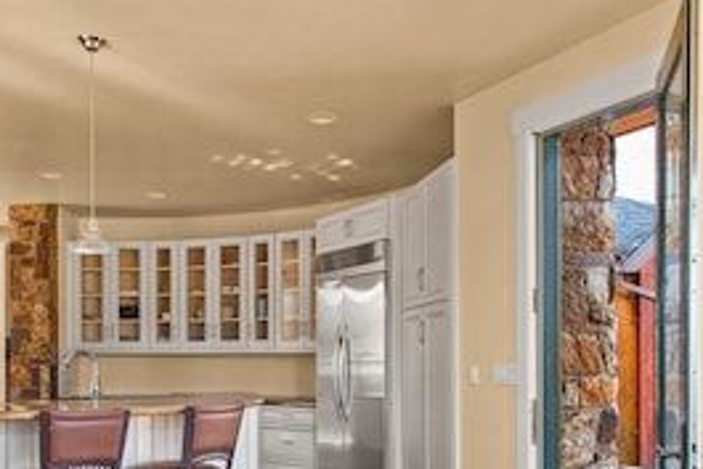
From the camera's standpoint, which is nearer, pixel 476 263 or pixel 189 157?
pixel 476 263

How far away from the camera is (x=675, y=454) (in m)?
2.84

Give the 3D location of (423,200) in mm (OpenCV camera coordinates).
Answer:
(462, -201, 5673)

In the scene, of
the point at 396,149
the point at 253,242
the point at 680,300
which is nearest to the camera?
the point at 680,300

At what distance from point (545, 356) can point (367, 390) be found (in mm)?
2144

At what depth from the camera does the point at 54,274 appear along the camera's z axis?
7.75m

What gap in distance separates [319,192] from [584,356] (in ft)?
11.7

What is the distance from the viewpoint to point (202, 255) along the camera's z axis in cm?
798

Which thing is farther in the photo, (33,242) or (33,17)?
(33,242)

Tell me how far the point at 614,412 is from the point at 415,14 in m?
2.21

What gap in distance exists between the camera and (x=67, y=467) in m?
3.31

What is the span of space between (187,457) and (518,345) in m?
1.72

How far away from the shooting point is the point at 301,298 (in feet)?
24.5

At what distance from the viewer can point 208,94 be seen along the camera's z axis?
488 cm

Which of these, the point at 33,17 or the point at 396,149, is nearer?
the point at 33,17

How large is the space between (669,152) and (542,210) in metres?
1.28

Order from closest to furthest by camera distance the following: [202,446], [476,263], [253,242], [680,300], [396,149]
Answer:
1. [680,300]
2. [202,446]
3. [476,263]
4. [396,149]
5. [253,242]

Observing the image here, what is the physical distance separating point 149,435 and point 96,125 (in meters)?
2.22

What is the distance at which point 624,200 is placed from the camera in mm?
9492

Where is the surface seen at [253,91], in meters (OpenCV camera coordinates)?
(-0.53, -0.74, 4.83)

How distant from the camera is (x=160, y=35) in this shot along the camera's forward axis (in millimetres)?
4048

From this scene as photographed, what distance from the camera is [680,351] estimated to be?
2.80m

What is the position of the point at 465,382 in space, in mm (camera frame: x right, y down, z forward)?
(635, 833, 4752)
